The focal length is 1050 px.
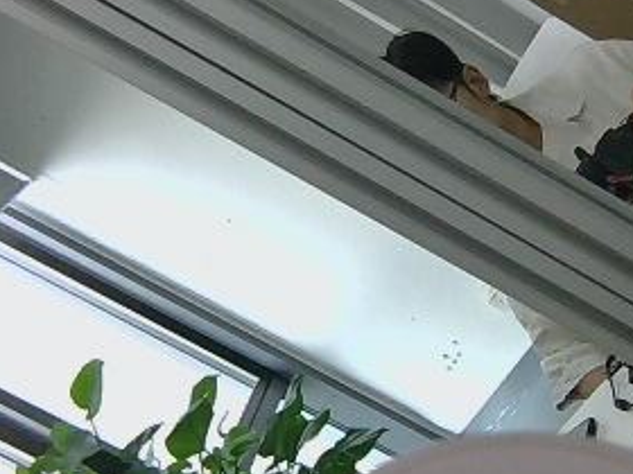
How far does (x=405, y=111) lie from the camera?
0.458 metres

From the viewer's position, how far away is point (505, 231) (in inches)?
18.65

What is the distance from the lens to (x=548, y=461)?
0.441 ft

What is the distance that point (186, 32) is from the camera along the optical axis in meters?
0.459

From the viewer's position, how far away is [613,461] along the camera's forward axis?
133 mm

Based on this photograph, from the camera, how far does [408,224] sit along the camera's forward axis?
48.3 centimetres

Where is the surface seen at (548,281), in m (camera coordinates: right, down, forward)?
(0.108, 0.021, 0.483)

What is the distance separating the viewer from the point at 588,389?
5.272 feet

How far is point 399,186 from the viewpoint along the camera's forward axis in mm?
473

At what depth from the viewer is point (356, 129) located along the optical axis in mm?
464
